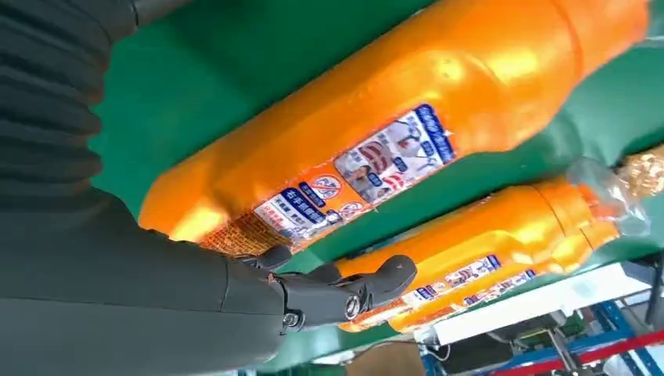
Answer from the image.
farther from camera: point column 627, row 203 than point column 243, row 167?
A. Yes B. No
A
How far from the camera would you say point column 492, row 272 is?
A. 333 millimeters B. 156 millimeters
A
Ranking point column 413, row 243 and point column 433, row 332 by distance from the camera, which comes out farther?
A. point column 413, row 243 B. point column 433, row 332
B
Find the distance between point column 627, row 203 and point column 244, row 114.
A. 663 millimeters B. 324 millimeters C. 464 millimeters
B
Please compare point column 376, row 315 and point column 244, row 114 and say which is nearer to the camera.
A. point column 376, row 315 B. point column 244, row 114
B
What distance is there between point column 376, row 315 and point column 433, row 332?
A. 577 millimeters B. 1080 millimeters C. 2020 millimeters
A
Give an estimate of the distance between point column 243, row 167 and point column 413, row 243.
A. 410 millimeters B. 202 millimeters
B
